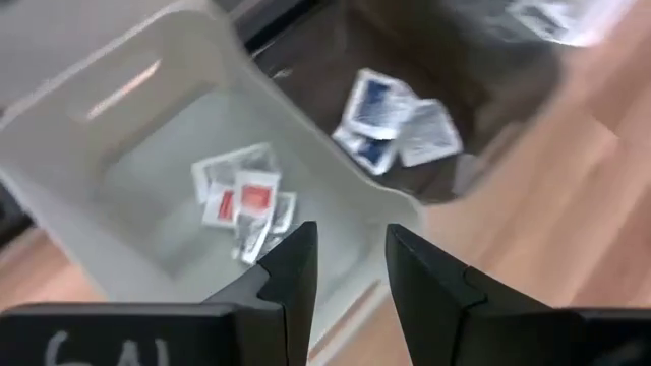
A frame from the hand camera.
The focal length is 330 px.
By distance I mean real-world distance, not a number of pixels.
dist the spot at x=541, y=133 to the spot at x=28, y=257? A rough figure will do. Roughly 40 centimetres.
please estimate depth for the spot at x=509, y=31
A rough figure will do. It's 22 centimetres away.
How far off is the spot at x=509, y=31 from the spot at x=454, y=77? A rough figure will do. approx 6 centimetres
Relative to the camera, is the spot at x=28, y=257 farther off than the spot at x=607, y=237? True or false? false
